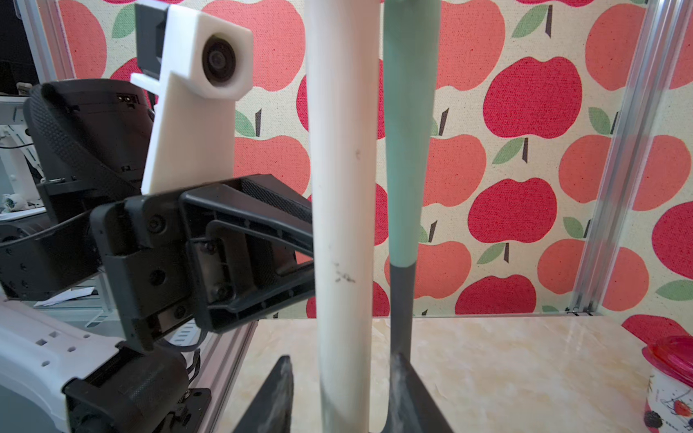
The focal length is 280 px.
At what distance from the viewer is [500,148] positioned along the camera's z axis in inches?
21.10

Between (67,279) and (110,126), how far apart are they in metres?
0.092

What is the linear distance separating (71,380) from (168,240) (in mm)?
237

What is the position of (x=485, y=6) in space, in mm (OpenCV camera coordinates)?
(234, -329, 464)

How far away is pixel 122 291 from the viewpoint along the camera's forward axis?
0.112 meters

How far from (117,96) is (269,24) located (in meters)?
0.385

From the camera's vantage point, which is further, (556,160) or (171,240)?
(556,160)

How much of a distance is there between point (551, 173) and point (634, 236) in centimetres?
19.0

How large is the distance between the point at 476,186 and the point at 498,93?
0.531 feet

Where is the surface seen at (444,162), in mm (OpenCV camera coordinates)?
(189, -98, 536)

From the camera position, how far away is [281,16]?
452 millimetres

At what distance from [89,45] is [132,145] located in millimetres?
496

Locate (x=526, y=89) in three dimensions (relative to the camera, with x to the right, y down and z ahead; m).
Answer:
(0.328, -0.215, 0.508)

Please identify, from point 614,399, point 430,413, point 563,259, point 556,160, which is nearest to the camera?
point 430,413

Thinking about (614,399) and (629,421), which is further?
(614,399)

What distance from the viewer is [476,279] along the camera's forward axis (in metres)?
0.619

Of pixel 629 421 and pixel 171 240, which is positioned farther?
pixel 629 421

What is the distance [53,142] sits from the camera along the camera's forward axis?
0.135 meters

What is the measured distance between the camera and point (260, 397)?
75 millimetres

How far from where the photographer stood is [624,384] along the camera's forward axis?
1.395 ft

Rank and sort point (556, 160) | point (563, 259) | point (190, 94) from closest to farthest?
1. point (190, 94)
2. point (556, 160)
3. point (563, 259)

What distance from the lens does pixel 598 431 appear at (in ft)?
1.183

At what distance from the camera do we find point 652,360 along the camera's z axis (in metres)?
0.345
